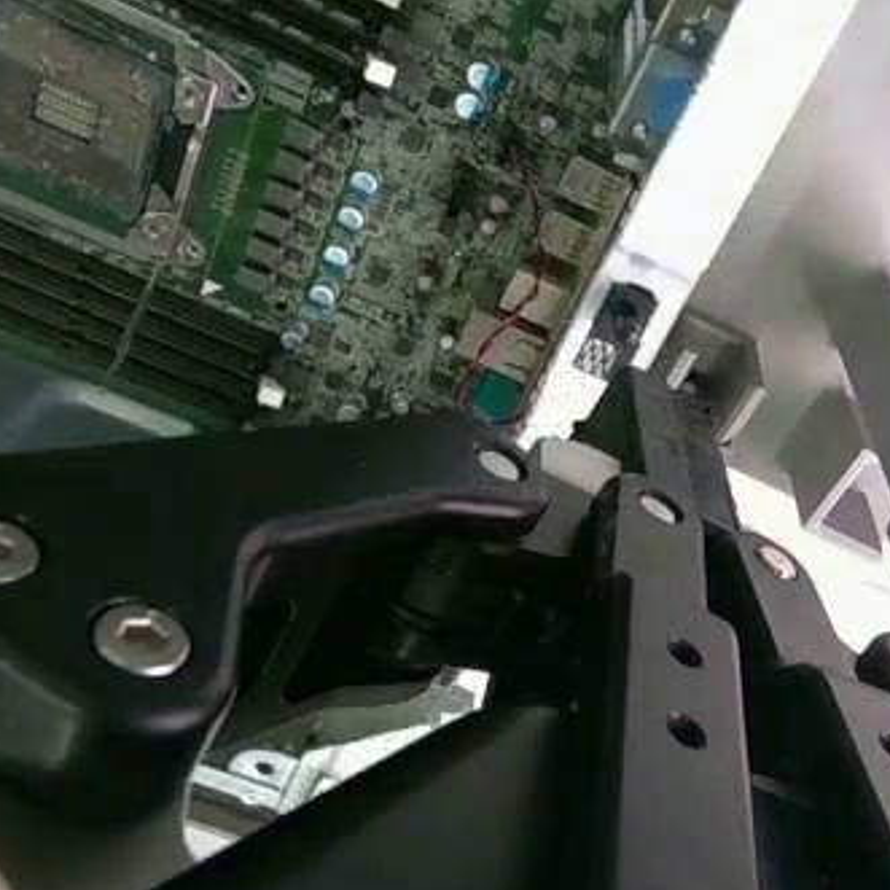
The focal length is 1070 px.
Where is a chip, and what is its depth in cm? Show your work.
Location: (71, 114)
Edge pixels: (34, 185), (86, 32)
Size in the image = sqrt((86 - 34)**2 + (185 - 32)**2) = 162 px
Physical size ~ 5.2 cm
Distance = focal length * physical size / size in the image = 1070 * 5.2 / 162 = 34.3 cm
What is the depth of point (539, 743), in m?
0.086
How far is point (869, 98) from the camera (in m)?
0.329
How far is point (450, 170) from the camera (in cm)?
33.2
